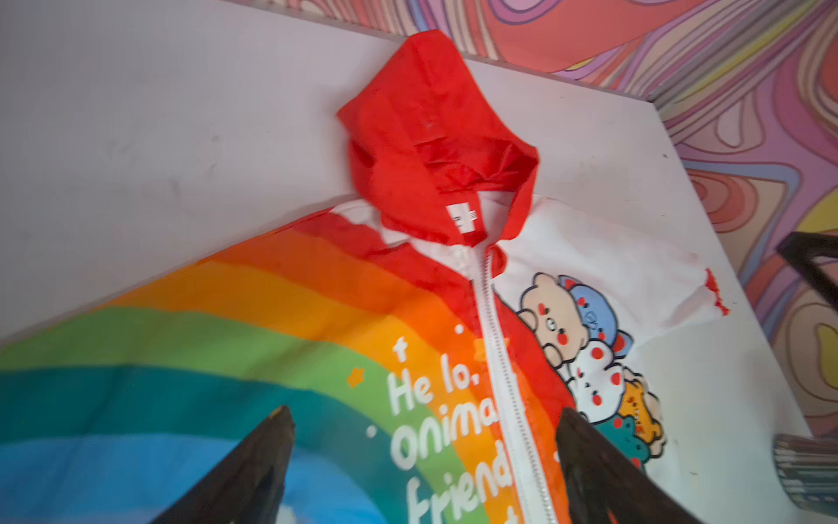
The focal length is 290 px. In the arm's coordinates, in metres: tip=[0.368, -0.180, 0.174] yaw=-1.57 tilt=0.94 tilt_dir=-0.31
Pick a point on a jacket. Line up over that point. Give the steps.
Jacket: pixel (449, 308)
Going straight down, the gripper lands at: (344, 406)
Gap right in the image ≈ 0.092 m
Gap up in the image ≈ 0.078 m
Image right, in the arm's axes = (cos(yaw), sin(yaw)) = (cos(-1.57), sin(-1.57)) = (0.001, -1.000)
Image up, in the arm's axes = (-sin(yaw), cos(yaw)) = (1.000, 0.001)
Move = gap right × image right + gap up × image up = 0.092 × (0.001, -1.000) + 0.078 × (1.000, 0.001) = (0.078, -0.092) m
New position = tip + move = (0.368, -0.180) + (0.078, -0.092) = (0.446, -0.272) m
Length of the move = √(0.078² + (-0.092)²) = 0.121 m
Already lined up (within 0.02 m)? 0.121 ≥ 0.02, so no
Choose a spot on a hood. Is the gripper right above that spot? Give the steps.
Hood: pixel (434, 149)
Going straight down, the gripper lands at: (344, 406)
Gap right in the image ≈ 0.075 m
Gap up in the image ≈ 0.244 m
Image right, in the arm's axes = (cos(yaw), sin(yaw)) = (cos(-1.57), sin(-1.57)) = (0.001, -1.000)
Image up, in the arm's axes = (-sin(yaw), cos(yaw)) = (1.000, 0.001)
Move = gap right × image right + gap up × image up = 0.075 × (0.001, -1.000) + 0.244 × (1.000, 0.001) = (0.244, -0.075) m
New position = tip + move = (0.368, -0.180) + (0.244, -0.075) = (0.612, -0.255) m
Length of the move = √(0.244² + (-0.075)²) = 0.255 m
Lined up (within 0.02 m)? 0.255 ≥ 0.02, so no
